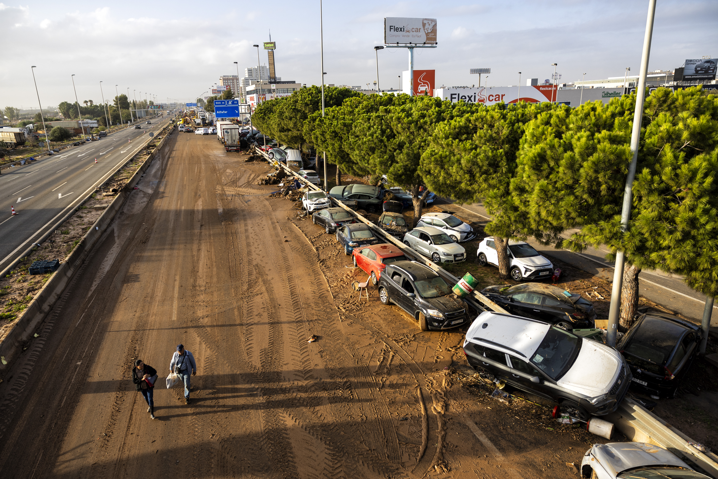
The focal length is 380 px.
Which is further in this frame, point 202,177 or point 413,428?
point 202,177

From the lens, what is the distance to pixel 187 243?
18.5 meters

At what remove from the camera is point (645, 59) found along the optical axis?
814 cm

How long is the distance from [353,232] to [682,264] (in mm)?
11645

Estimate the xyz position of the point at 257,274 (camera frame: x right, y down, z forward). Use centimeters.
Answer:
(-404, 141, 1522)

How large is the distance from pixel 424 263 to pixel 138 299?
10486 millimetres

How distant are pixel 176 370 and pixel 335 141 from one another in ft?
60.6

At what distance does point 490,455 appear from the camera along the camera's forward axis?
7.13 meters

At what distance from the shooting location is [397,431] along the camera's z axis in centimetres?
771

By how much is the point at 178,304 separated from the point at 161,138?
67.3 metres

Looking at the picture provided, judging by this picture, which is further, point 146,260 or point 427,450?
point 146,260

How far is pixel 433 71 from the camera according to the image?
41.1m

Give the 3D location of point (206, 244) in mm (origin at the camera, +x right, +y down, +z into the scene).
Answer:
(-7320, 233, 18438)

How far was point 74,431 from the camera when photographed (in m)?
7.76

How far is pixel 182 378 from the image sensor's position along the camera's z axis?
28.6 ft

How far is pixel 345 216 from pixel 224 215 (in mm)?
7920

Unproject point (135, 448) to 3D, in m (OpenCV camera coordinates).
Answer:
(-4.29, 4.01, 7.36)

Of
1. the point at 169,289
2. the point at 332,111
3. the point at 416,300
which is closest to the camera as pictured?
the point at 416,300

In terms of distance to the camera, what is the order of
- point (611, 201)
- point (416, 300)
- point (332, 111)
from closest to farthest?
1. point (611, 201)
2. point (416, 300)
3. point (332, 111)

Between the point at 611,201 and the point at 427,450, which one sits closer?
the point at 427,450

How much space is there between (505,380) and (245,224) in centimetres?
1649

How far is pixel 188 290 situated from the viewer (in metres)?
13.8

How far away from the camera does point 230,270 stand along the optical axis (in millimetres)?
15547
